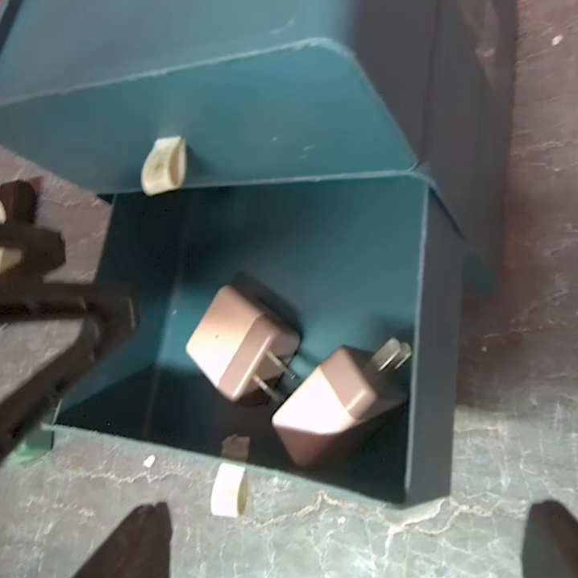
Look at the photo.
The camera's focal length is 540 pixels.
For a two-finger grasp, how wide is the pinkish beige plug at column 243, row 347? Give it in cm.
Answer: Around 5.0 cm across.
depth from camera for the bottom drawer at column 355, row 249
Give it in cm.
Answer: It's about 28.8 cm away.
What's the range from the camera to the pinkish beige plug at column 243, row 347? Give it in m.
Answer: It's roughly 0.267 m from the lens.
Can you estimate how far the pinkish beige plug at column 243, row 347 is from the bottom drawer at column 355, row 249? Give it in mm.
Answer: Roughly 74 mm.
